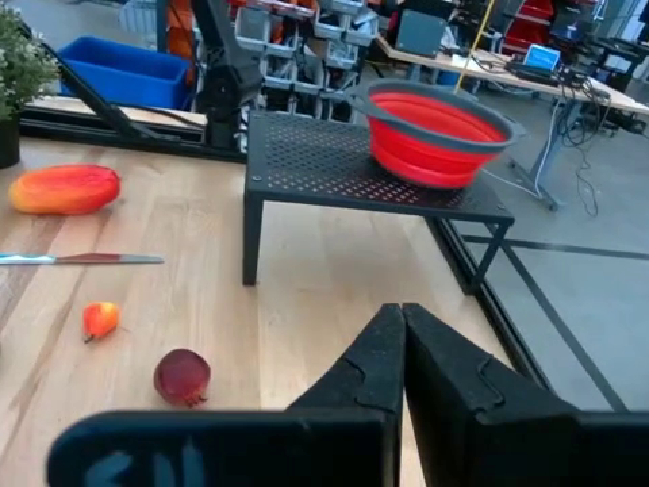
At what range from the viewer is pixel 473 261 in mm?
632

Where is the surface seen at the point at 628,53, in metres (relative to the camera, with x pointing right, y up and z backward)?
(3.048, 1.910, -4.135)

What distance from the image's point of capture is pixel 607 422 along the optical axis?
0.106 ft

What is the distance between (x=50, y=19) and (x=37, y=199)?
346.5 centimetres

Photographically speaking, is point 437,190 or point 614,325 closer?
point 437,190

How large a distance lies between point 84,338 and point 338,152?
1.145 ft

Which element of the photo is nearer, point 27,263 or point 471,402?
point 471,402

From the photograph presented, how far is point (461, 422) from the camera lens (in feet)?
0.195

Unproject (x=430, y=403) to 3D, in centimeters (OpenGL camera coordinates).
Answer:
(1.9, -2.8, -7.5)

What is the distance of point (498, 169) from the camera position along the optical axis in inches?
127.27

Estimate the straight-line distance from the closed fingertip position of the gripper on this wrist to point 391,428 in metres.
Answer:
0.073

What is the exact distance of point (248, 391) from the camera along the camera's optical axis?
42.0 centimetres

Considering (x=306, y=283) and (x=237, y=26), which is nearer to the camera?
(x=306, y=283)

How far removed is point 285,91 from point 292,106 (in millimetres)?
82

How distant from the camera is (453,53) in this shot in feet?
7.771

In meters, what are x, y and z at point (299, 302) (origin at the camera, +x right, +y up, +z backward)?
(-0.029, -0.071, -0.528)

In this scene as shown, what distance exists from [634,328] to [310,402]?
99.04 inches

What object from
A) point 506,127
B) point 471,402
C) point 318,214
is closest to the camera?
point 471,402

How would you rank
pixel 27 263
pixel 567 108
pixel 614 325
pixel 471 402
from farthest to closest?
pixel 567 108
pixel 614 325
pixel 27 263
pixel 471 402

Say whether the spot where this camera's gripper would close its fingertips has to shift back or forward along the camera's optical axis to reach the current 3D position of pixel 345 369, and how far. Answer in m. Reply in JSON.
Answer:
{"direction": "back", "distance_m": 0.039}

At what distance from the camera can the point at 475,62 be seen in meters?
2.349

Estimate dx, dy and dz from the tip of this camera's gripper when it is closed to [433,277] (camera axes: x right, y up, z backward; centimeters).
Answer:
(13.8, -3.1, -50.9)

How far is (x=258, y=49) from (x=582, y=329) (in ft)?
6.585

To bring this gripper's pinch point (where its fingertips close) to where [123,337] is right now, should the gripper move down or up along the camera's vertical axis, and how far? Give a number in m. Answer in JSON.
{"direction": "down", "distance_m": 0.074}

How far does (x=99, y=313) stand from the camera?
432mm

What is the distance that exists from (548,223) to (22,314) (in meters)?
2.842

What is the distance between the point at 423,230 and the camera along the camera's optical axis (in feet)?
2.349
